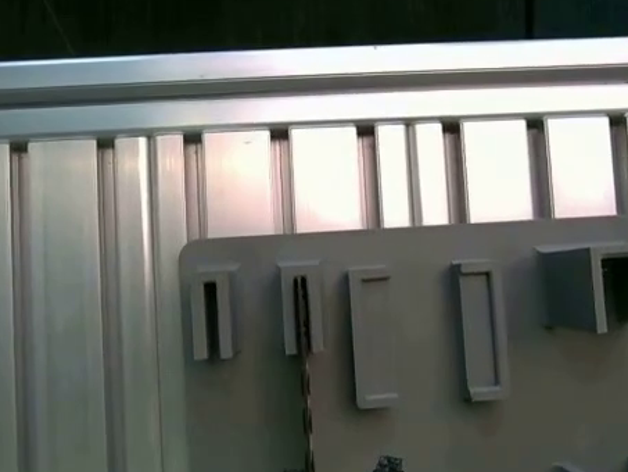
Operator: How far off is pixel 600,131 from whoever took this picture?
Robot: approx. 261 millimetres
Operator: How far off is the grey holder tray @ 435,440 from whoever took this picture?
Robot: approx. 238 millimetres
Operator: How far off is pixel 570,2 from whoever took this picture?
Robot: approx. 1144 millimetres
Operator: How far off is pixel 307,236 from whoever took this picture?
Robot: approx. 242 millimetres
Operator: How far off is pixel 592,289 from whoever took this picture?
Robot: approx. 210 millimetres
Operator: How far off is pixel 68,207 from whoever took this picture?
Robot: approx. 243 millimetres
